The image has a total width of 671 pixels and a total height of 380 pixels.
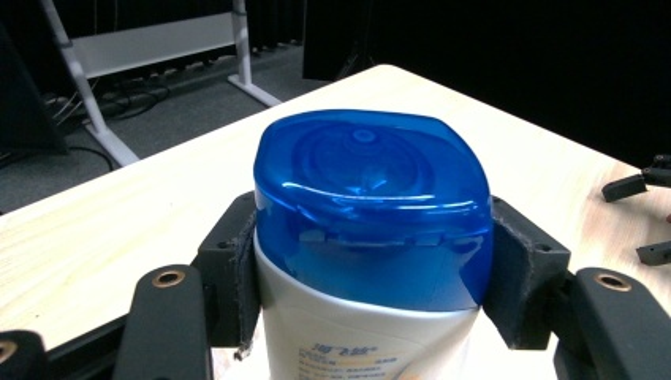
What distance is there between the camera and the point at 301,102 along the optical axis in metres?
0.528

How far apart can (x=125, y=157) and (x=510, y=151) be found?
1391mm

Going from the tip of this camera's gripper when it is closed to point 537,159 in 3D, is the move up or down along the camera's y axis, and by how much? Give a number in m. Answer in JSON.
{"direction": "up", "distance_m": 0.050}

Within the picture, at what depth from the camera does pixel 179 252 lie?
12.03 inches

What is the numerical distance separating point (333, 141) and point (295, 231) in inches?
0.93

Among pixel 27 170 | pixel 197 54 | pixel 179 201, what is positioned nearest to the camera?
pixel 179 201

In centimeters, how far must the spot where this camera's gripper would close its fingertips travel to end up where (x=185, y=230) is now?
26.1

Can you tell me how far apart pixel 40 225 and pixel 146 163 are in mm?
113

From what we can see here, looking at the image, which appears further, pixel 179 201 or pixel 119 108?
pixel 119 108

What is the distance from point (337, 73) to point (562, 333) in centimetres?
178.0

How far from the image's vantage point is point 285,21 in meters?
2.352

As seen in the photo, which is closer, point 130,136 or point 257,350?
point 257,350

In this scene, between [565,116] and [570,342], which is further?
[565,116]

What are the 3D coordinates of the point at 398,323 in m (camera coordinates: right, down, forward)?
(0.013, 0.028, 0.072)

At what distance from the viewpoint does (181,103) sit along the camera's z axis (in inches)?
68.49

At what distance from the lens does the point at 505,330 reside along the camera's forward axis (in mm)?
79

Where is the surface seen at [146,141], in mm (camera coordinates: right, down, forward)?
(-826, -212, 1491)

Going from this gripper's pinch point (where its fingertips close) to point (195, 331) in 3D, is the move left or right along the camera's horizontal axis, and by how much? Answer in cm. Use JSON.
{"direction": "left", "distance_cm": 3.2}

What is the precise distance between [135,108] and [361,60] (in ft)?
3.680

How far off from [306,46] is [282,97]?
32.6 centimetres

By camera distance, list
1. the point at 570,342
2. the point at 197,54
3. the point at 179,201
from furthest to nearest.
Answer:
the point at 197,54 → the point at 179,201 → the point at 570,342

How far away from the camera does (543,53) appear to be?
2.595ft

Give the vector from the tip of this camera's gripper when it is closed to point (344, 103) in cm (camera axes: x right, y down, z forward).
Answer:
(0.4, -14.2, 42.0)

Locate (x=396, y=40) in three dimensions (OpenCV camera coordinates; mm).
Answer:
(241, -594, 1357)

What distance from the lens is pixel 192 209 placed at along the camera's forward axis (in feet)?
1.127

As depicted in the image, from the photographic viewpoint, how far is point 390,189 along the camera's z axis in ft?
0.222

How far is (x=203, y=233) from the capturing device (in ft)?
1.062
